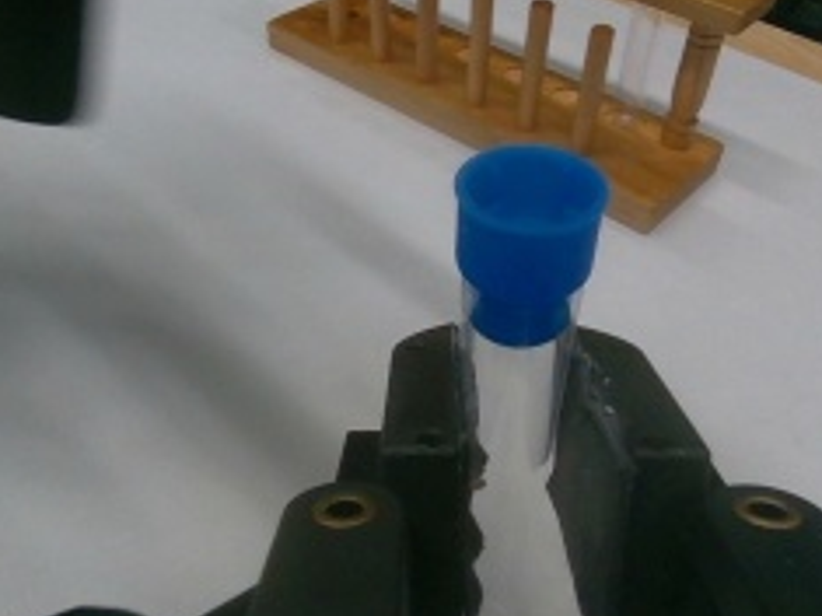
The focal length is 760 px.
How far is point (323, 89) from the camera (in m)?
0.393
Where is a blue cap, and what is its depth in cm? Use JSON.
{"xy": [533, 187], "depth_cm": 6.8}
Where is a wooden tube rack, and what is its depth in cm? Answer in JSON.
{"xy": [491, 96], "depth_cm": 36.6}
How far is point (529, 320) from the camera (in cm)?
7.2
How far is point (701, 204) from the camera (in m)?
0.341
